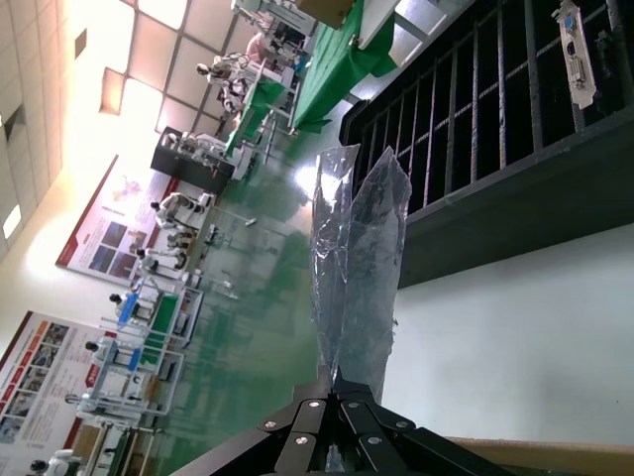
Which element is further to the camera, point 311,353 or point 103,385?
point 103,385

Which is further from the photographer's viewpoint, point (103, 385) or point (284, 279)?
point (103, 385)

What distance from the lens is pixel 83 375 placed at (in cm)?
652.0

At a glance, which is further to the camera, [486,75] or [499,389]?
[486,75]

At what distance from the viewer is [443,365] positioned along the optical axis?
54.0 cm

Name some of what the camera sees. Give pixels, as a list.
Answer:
- packaging (357, 258)

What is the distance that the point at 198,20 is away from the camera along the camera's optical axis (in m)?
6.894

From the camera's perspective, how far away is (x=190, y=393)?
17.038 ft

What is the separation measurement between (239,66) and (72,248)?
4495 millimetres

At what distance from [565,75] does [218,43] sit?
7881 millimetres

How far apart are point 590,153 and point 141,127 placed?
29.702ft

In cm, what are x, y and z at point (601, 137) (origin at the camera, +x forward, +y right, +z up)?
(29.7, 22.2, 7.6)

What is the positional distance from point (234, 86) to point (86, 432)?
563.8cm

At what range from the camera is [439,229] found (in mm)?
477

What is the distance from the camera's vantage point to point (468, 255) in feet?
1.723

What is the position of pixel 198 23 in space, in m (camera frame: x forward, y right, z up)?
(6.940, -2.084, 3.829)

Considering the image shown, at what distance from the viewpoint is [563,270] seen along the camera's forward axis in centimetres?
44.0

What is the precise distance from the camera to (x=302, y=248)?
352.4 centimetres
